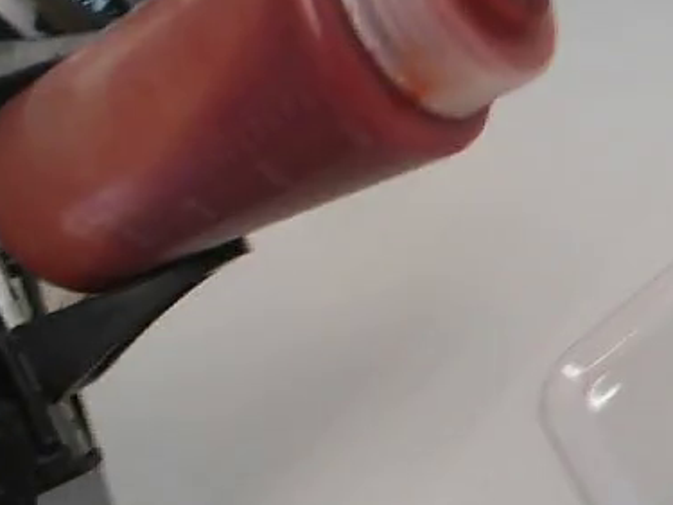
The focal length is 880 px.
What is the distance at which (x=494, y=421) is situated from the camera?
1.504ft

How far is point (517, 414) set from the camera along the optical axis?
0.45 meters

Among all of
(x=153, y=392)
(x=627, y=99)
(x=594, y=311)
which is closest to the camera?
(x=594, y=311)

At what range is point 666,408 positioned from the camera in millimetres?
385

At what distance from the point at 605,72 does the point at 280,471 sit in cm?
33.5

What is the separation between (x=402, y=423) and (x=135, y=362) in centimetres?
41.4

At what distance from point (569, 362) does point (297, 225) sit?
1.220ft

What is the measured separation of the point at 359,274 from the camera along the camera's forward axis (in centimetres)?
64.5

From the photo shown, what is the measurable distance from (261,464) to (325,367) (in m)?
0.08

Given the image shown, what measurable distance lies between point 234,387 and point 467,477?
0.28 meters

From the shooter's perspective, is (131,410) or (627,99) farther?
(131,410)

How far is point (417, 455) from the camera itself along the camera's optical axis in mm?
486

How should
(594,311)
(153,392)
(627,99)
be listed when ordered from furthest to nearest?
(153,392) > (627,99) > (594,311)

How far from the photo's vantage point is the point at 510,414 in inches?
17.81

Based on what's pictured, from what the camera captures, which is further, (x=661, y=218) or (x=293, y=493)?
(x=293, y=493)

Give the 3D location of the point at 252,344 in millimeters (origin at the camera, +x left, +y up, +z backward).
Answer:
(67, -73, -702)

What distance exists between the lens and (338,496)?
0.51 metres

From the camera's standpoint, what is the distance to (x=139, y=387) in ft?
2.67

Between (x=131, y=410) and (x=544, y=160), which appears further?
(x=131, y=410)

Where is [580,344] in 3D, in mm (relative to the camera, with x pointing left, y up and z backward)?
(-124, -47, -446)

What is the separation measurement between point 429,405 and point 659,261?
0.495ft

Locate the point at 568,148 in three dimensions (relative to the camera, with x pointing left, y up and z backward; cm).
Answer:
(-14.7, 6.6, -55.6)

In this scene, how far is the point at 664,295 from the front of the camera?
424 millimetres
